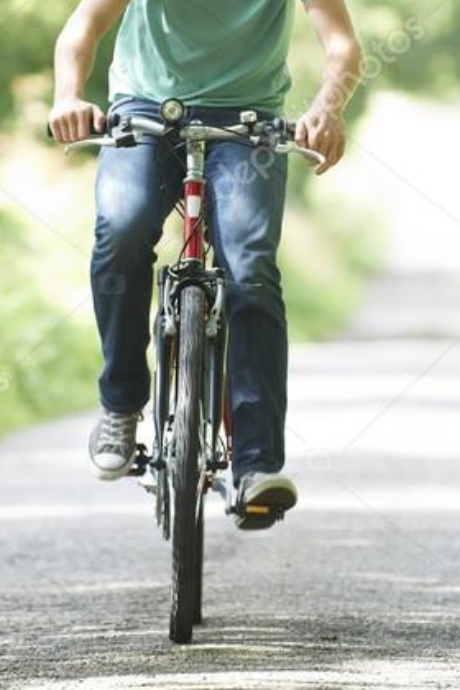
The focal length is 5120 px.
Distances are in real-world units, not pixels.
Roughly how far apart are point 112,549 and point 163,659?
4889 millimetres

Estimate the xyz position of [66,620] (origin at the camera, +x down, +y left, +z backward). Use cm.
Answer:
(77, 46, -1436)

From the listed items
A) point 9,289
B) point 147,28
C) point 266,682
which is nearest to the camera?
point 266,682

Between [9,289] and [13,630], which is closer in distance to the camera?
[13,630]

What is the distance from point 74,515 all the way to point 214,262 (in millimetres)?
5705

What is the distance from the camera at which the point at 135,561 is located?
56.1 ft

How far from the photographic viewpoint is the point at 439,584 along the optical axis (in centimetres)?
1604

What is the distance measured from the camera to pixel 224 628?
13989 millimetres

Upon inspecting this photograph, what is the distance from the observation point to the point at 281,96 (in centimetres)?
1456

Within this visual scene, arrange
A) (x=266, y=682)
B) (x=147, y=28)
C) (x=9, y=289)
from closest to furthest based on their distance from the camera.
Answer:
(x=266, y=682) → (x=147, y=28) → (x=9, y=289)

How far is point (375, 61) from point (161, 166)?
53218 millimetres

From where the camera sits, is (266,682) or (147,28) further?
(147,28)

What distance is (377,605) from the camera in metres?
15.1

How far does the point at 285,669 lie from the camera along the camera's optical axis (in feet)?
41.3

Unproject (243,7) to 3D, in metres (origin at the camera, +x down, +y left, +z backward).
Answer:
(-0.94, -0.04, -14.24)

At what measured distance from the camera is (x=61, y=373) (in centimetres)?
3408

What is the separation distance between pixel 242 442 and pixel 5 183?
108 ft

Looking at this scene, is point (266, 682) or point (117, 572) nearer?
point (266, 682)

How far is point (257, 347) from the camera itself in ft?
45.7

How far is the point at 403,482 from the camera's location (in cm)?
2287

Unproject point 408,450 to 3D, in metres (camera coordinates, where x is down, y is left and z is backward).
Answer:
(0.55, -0.92, -26.35)

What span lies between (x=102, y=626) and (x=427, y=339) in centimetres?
4504

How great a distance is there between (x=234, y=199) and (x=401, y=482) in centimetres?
903
